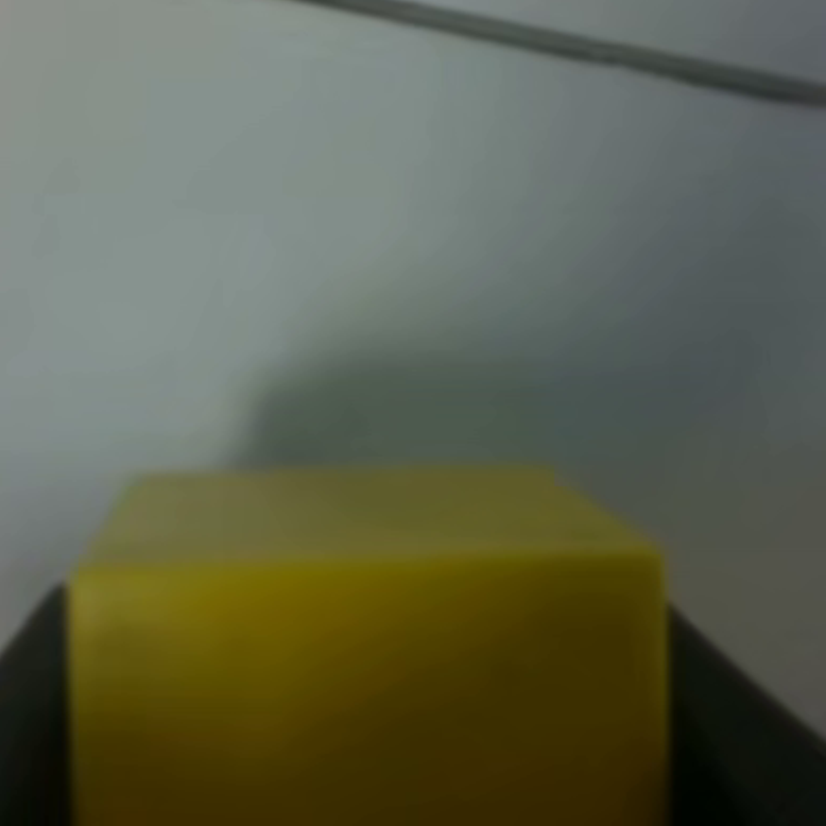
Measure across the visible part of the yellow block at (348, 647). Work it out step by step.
Physical size ≈ 4.5 cm
Edges: (71, 647), (665, 647)
Size in the image = 665 - 71 = 594 px
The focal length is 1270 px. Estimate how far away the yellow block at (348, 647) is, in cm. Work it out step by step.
Depth = focal length * physical size / size in the image = 1270 * 4.5 / 594 = 9.6 cm
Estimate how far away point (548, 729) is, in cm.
9.6
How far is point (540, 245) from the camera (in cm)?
15.1
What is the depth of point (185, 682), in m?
0.096
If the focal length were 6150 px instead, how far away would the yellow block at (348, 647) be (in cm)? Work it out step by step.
Depth = focal length * physical size / size in the image = 6150 * 4.5 / 594 = 46.6 cm
